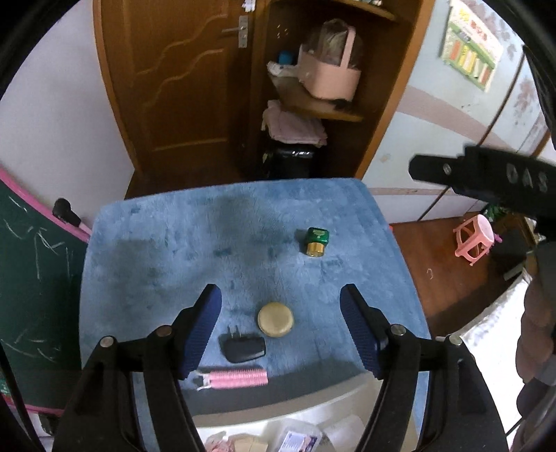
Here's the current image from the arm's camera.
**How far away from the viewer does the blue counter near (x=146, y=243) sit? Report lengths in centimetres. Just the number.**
34.4

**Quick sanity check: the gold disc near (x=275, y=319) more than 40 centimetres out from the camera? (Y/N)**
N

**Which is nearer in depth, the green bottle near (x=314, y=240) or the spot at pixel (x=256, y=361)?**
spot at pixel (x=256, y=361)

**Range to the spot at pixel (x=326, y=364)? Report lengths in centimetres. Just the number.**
27.4

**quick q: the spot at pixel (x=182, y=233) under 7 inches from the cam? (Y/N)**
N

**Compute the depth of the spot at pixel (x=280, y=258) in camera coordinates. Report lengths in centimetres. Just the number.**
36.2

